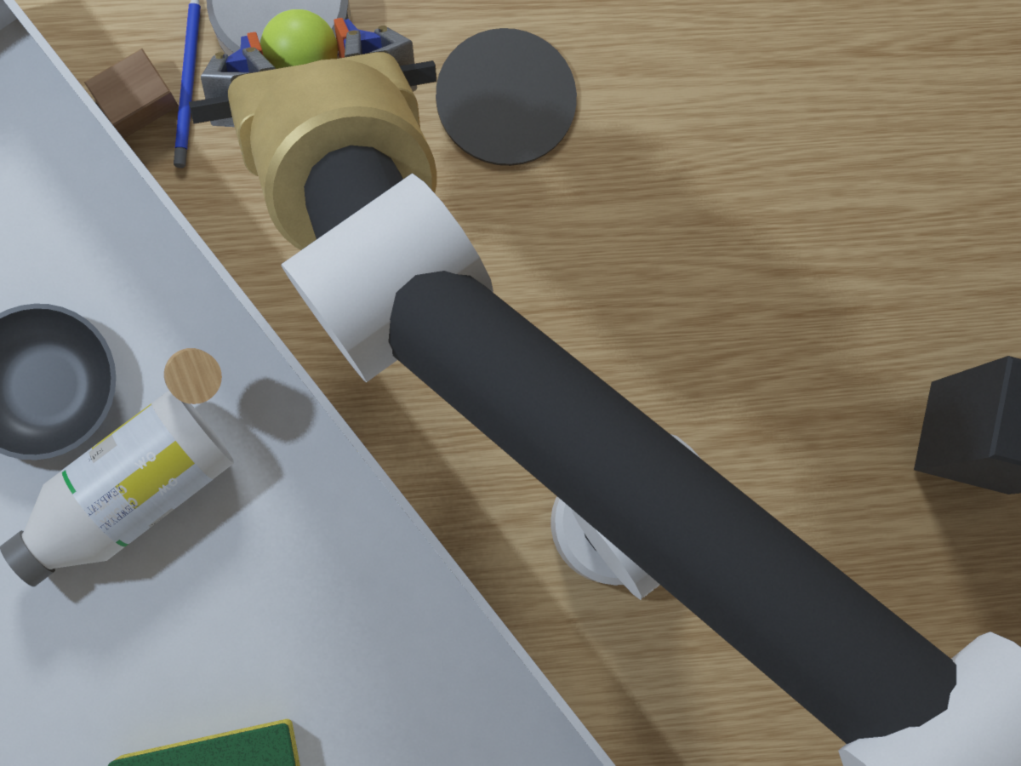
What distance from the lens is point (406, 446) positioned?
757mm

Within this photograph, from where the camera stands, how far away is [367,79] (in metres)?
0.538

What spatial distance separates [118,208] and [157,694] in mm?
292

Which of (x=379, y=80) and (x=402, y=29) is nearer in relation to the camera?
(x=379, y=80)

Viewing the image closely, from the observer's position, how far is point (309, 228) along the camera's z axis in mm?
536

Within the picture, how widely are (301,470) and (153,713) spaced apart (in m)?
0.163

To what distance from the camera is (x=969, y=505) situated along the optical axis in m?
0.774

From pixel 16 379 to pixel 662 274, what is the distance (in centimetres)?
39.5

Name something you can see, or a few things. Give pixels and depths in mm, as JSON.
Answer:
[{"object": "pen", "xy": [187, 84], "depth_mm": 771}, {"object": "cylinder", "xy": [192, 375], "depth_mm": 680}]

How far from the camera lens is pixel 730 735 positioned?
2.446ft

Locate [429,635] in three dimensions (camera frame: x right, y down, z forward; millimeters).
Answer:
(-48, 149, 739)

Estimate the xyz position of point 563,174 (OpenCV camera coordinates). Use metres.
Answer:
(0.033, -0.131, 0.786)

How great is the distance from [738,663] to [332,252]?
1.375 feet

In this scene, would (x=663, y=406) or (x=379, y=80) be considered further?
(x=663, y=406)

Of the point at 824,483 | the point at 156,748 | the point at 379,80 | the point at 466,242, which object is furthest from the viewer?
the point at 824,483

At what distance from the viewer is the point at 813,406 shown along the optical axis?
776 millimetres

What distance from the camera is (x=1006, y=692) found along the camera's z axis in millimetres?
372

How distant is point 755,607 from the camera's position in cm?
39.8
